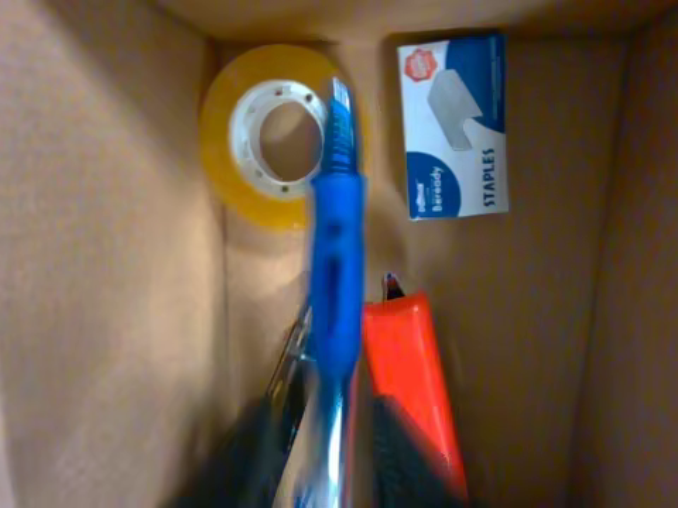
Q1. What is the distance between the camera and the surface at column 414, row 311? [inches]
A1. Its depth is about 5.4 inches.

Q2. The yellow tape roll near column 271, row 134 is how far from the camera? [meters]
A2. Estimated at 0.161 meters.

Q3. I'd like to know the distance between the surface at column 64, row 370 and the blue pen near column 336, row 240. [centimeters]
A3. Estimated: 6.5 centimeters.

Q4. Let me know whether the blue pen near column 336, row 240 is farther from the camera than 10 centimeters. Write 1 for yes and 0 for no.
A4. 0

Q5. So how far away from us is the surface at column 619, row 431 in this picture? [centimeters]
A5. Maybe 13.6 centimeters.

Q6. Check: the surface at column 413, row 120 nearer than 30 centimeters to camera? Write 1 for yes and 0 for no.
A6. 1

